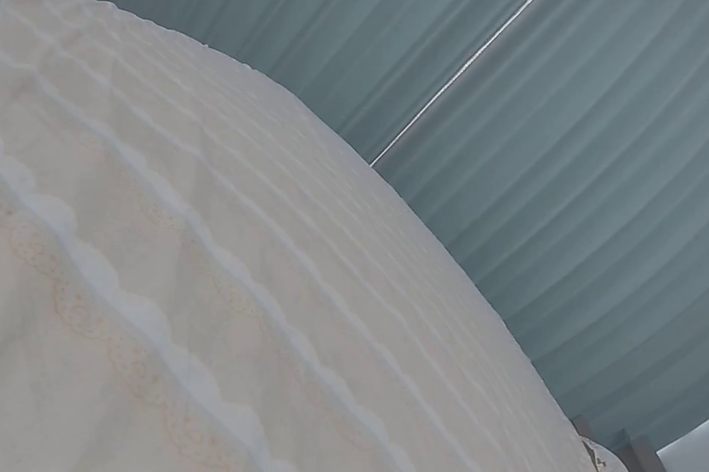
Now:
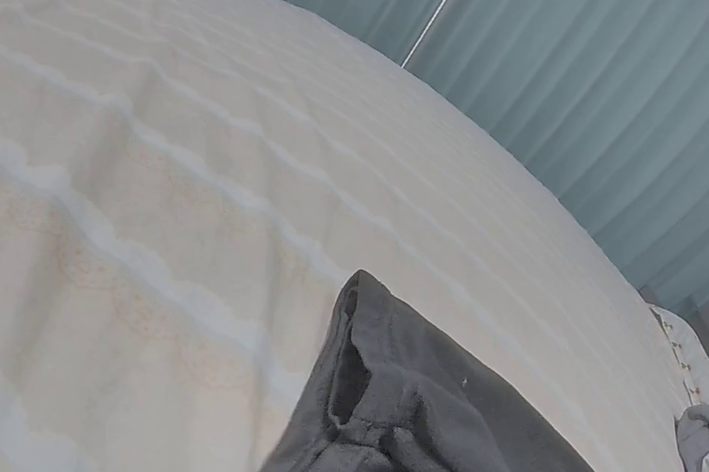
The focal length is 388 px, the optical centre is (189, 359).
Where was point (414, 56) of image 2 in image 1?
[385, 157]
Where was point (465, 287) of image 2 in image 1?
out of view
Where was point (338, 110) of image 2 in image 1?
[257, 201]
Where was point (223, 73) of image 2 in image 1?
[90, 125]
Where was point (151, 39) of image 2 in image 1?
[16, 67]
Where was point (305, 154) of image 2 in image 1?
[144, 273]
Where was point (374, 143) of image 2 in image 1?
[294, 255]
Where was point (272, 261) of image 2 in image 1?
out of view
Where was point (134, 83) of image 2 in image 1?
out of view
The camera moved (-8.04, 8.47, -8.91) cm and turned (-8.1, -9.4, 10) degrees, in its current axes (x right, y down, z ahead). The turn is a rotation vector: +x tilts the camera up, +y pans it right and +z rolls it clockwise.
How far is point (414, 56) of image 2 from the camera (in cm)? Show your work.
Match in image 1: (385, 157)
Lens distortion: too large to triangulate
Depth by eye: about 107.8 cm
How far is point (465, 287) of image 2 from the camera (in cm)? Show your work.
Match in image 1: out of view, so can't triangulate
Depth by eye: about 22.7 cm
